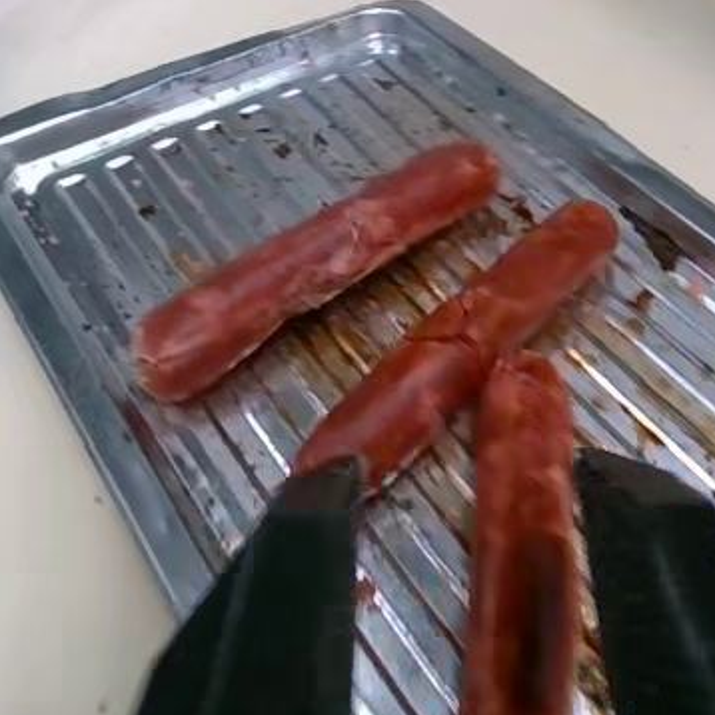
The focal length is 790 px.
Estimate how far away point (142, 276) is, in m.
0.179
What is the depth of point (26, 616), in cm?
14.0
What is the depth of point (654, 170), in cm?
18.5
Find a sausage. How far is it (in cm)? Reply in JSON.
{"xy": [212, 324], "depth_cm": 15.4}
